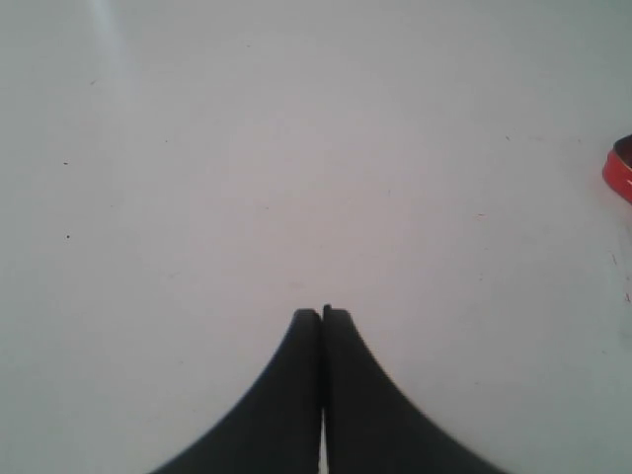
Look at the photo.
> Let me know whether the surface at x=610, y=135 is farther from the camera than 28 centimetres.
Yes
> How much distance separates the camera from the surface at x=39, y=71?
49.6 centimetres
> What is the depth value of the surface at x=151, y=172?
38.5 centimetres
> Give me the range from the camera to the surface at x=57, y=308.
28.7 centimetres
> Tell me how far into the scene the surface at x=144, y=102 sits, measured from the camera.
46.1 centimetres
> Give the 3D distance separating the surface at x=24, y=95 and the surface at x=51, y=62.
6.6 centimetres
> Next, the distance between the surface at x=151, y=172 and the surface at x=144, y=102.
11.0 centimetres
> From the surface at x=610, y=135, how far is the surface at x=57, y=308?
45.6 centimetres
